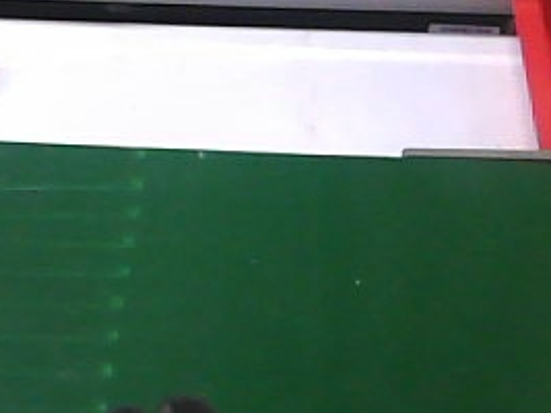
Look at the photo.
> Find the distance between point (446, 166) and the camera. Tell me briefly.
Estimated at 408 millimeters.
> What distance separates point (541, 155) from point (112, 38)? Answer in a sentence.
They're about 267 millimeters apart.
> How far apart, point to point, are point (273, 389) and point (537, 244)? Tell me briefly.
~115 millimeters
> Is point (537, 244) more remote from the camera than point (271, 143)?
No
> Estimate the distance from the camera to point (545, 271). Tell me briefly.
Approximately 373 millimeters.
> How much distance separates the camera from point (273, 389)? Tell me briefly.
About 337 millimeters from the camera.
